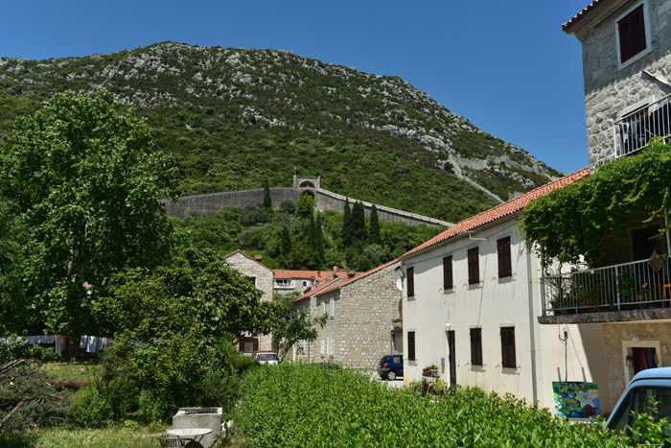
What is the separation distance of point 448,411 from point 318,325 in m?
34.7

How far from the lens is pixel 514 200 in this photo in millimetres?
19828

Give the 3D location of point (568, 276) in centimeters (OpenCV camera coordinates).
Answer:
(610, 138, 1435)

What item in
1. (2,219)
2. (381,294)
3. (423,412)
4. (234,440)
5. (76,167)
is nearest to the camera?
(423,412)

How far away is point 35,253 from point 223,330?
38.7 ft

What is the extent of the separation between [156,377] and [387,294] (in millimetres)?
20895

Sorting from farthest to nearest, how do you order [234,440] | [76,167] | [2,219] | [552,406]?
[76,167], [2,219], [552,406], [234,440]

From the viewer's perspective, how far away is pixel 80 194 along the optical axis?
24.0 meters

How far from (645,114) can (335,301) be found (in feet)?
80.3

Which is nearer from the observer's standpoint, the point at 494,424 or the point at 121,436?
the point at 494,424

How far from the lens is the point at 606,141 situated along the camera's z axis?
1378 cm

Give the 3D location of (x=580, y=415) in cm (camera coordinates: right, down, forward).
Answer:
(598, 468, 1340)

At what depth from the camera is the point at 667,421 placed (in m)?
3.86

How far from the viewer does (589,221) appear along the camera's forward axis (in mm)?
11922

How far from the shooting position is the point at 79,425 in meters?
14.3

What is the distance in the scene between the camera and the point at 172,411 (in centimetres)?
1565

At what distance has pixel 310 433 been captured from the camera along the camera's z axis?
19.3 feet

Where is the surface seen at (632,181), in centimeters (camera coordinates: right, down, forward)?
(582, -83, 1076)

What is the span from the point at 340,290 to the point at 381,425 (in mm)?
29096

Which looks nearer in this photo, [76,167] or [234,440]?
[234,440]

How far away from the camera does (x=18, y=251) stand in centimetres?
2197

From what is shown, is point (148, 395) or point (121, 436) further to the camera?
point (148, 395)

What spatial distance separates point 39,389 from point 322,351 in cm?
2595
